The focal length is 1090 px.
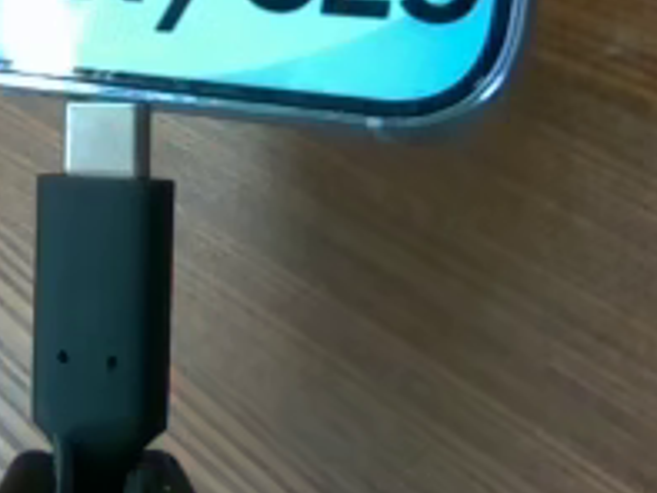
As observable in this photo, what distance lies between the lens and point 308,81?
0.288 feet

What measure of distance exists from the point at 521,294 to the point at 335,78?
19.7cm

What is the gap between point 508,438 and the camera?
0.277 meters

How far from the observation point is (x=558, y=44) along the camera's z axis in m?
0.279

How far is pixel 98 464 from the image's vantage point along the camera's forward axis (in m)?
0.097

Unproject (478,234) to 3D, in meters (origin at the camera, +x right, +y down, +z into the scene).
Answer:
(0.035, -0.004, 0.283)

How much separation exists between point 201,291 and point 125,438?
216 mm

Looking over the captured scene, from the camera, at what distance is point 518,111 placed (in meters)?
0.281

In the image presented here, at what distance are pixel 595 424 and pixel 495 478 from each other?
2.7 centimetres

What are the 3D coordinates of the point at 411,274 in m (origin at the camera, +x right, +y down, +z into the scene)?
(0.020, 0.006, 0.289)

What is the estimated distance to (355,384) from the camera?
0.960 ft

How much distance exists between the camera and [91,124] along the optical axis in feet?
0.311

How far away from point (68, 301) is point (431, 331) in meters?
0.197

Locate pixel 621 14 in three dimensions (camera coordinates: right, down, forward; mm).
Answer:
(69, -56, 273)

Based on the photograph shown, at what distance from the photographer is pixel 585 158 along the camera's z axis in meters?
0.275

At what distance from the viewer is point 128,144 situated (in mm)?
95

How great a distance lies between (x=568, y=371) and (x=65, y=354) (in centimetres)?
19.4
